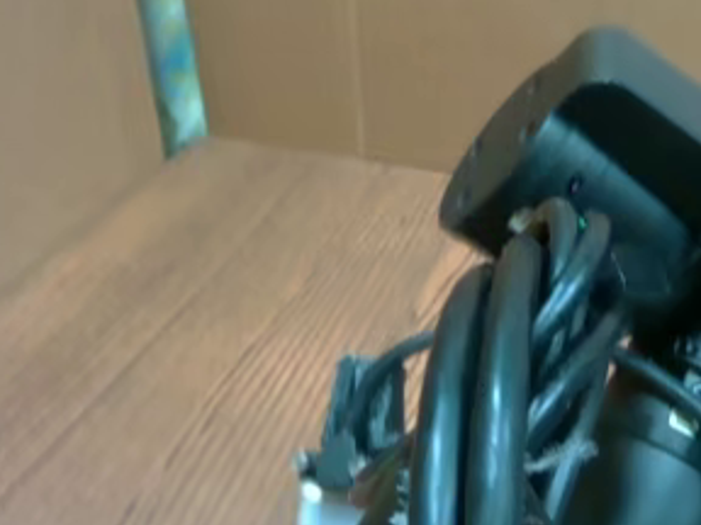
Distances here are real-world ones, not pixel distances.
Question: What is the Euclidean distance between the spot at pixel (315, 390) and the spot at pixel (110, 331)? No need to be exact. Tell me briefly.
Answer: Around 8 inches.

Question: Where along the depth axis is the spot at pixel (249, 83), counting from the camera? No need to be exact. Tell me briefly.
Answer: It's roughly 38 inches from the lens.

Question: distance from camera to the spot at pixel (315, 390)? No need to be exact. Tell me briefly.
Answer: I'd estimate 26 inches.

Question: In terms of distance from the camera, does the spot at pixel (110, 331) exceed the spot at pixel (188, 195)?
Answer: nope

Question: Give me the range from the camera to the spot at pixel (74, 168). No need to be exact. Tell me briefly.
Answer: I'd say 34 inches.

Question: how far is it the spot at pixel (15, 49) to the spot at pixel (461, 18)
No need to be exact. Tell me briefly.
Answer: Around 17 inches.

Question: How far is it from the spot at pixel (188, 195) over to the spot at pixel (249, 83)? No need to be exact. Tell me briefly.
Answer: It comes to 6 inches.

